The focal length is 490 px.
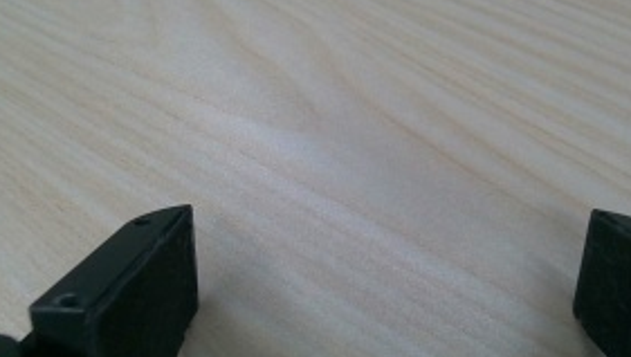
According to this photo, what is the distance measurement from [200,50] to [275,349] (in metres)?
0.09

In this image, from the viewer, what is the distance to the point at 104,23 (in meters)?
0.15

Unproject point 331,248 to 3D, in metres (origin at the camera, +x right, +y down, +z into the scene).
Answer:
(0.004, 0.016, 0.109)

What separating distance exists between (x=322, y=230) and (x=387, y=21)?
2.77 inches

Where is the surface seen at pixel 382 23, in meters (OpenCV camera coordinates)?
(0.020, -0.046, 0.145)

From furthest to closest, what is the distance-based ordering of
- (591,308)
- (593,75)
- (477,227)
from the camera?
(593,75)
(477,227)
(591,308)

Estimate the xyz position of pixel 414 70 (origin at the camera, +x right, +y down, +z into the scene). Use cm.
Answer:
(2.7, -3.0, 13.5)

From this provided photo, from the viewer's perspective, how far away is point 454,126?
12.5 centimetres

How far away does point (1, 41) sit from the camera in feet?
0.48

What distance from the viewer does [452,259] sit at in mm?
106

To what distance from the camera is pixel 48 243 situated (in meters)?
0.11

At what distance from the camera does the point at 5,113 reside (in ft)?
0.43

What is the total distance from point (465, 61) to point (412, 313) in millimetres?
74

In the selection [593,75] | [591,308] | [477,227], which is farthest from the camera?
[593,75]

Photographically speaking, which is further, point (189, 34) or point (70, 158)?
point (189, 34)

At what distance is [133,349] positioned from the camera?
6.7 cm

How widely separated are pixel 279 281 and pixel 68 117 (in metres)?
0.07

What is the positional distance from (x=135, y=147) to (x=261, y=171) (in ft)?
0.11

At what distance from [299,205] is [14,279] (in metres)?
0.06

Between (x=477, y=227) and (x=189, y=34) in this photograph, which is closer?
(x=477, y=227)

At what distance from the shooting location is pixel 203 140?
12.6 centimetres

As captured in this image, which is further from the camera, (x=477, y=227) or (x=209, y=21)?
(x=209, y=21)

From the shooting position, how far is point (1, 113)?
0.13 meters
